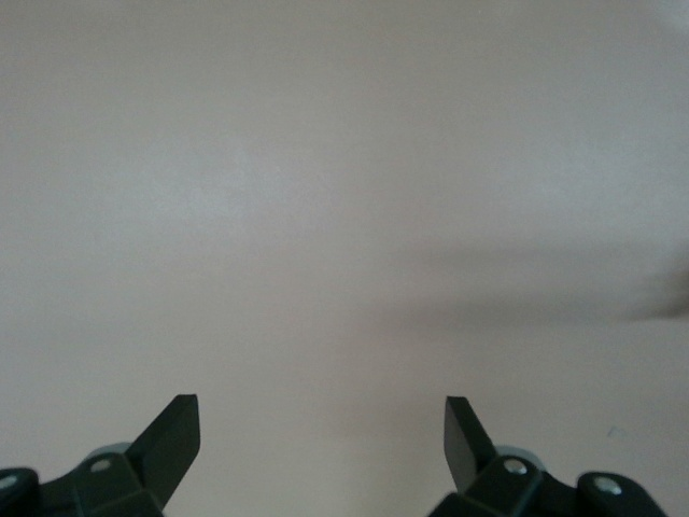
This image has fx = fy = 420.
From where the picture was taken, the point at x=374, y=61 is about 22.5 inches away.
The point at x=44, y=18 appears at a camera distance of 22.4 inches.
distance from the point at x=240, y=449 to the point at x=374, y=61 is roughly 23.7 inches
